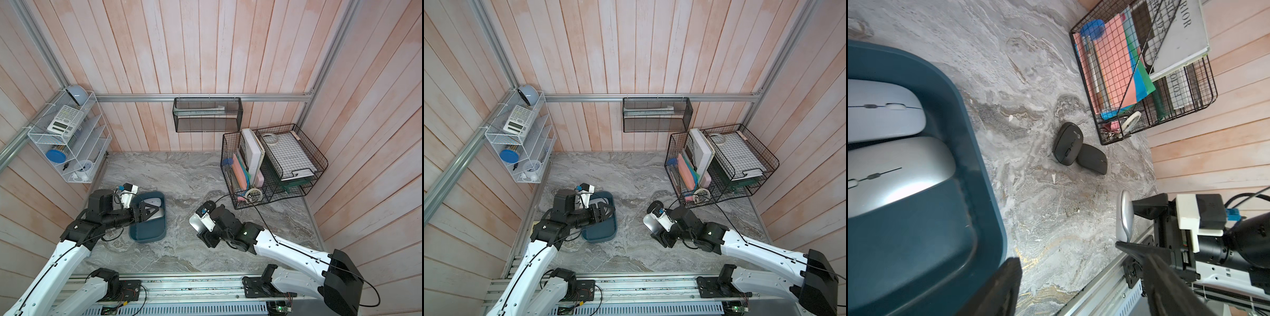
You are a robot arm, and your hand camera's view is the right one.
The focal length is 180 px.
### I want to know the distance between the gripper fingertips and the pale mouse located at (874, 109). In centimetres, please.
approx. 24.4 cm

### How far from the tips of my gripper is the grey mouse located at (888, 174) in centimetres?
approx. 21.3 cm

